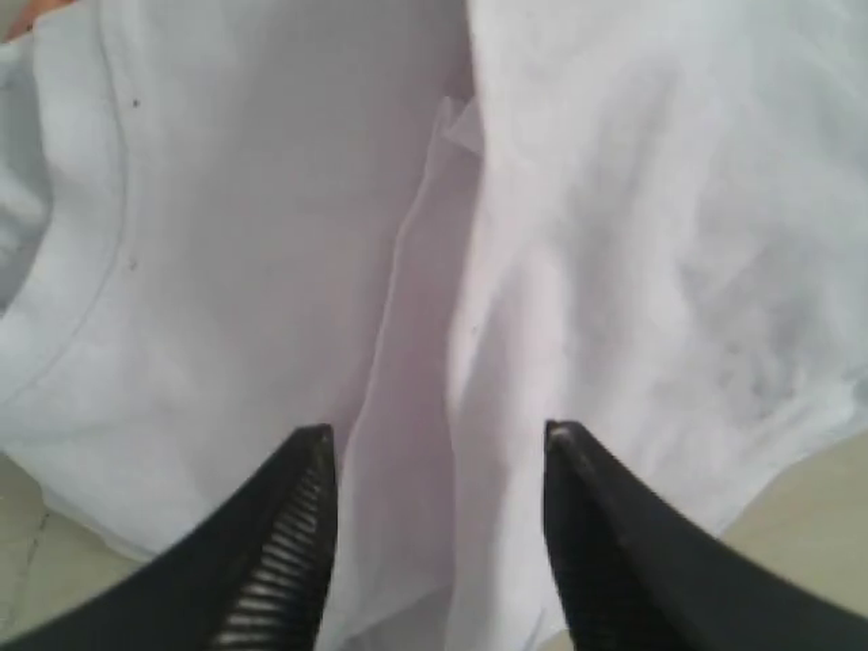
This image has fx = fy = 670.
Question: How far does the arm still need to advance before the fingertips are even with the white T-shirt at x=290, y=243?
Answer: 7.7 cm

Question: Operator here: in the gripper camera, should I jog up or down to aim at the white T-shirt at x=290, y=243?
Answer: up

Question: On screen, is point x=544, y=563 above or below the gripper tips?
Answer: below

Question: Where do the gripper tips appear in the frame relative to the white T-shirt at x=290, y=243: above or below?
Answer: below

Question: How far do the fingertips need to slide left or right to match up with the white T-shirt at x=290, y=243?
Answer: 4.1 cm left

